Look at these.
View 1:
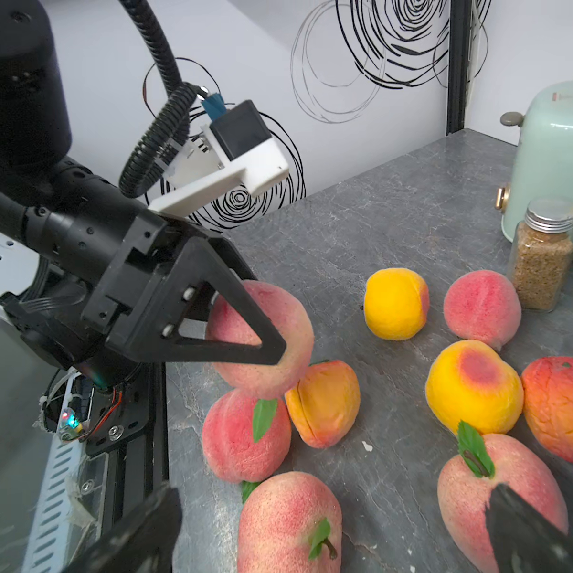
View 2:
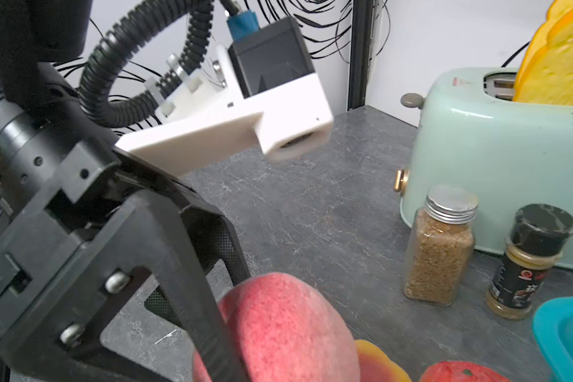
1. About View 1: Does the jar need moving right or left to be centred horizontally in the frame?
Left
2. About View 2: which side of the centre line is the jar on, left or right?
Right
